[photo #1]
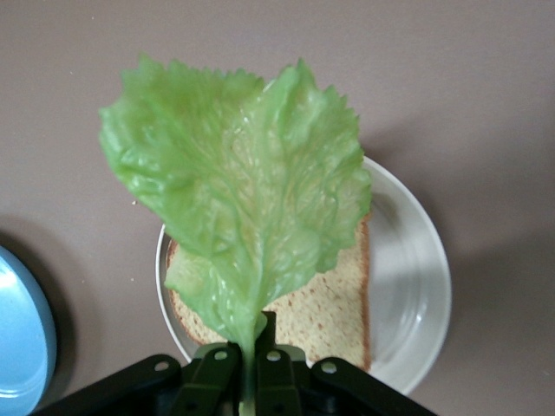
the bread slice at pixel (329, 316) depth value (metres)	0.219
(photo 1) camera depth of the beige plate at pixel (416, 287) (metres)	0.211
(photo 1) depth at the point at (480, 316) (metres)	0.216
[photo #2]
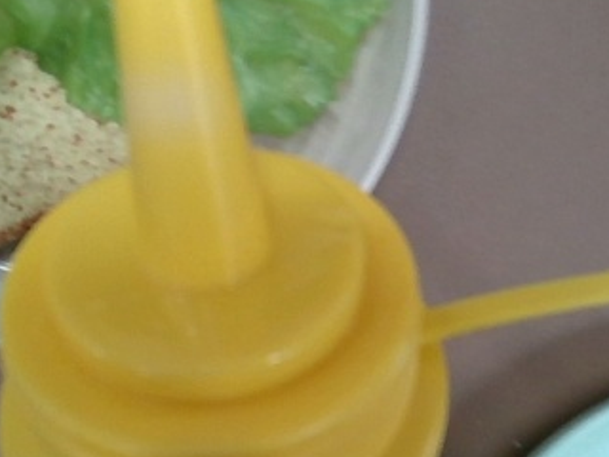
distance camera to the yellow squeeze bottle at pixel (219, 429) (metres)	0.069
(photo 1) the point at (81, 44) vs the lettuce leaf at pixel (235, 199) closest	lettuce leaf at pixel (235, 199)
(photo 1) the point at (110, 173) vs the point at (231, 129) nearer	point at (231, 129)
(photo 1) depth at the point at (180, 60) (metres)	0.246
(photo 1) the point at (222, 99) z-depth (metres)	0.129
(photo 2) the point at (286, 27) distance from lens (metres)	0.203
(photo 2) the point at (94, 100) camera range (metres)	0.205
